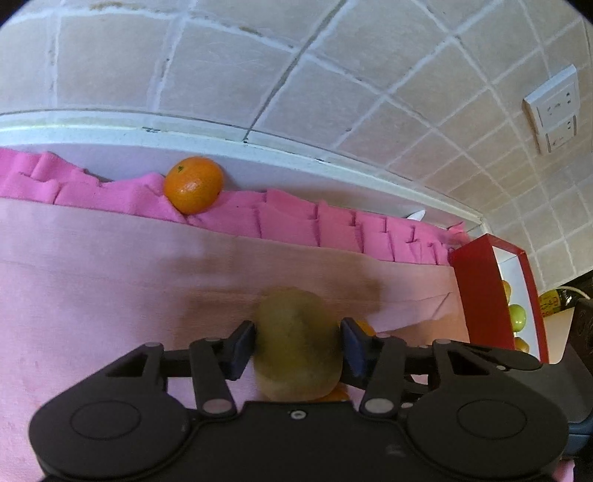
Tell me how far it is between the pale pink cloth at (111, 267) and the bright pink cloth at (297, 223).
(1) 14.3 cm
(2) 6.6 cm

1

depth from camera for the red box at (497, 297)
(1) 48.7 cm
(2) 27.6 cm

2

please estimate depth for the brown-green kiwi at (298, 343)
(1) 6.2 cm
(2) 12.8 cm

2

